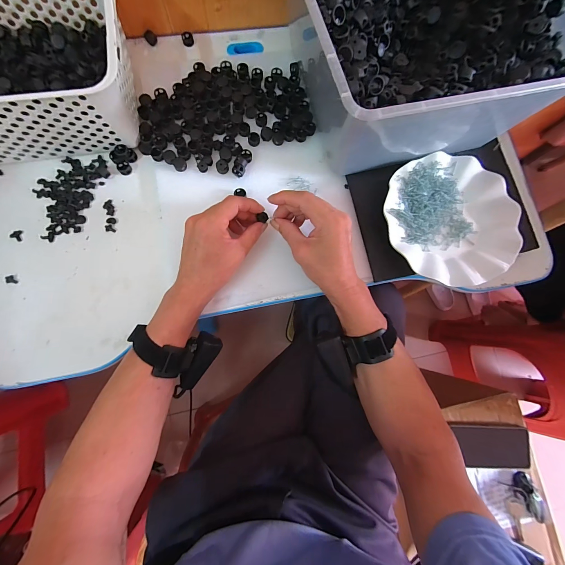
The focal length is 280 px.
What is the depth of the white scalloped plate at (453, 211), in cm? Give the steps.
Opposite edges: (383, 212), (521, 212)
True span: about 18.9 cm
Span in the image = 521 - 383 = 138 px
Distance = focal length * true span / span in the image = 280 * 18.9 / 138 = 38.3 cm
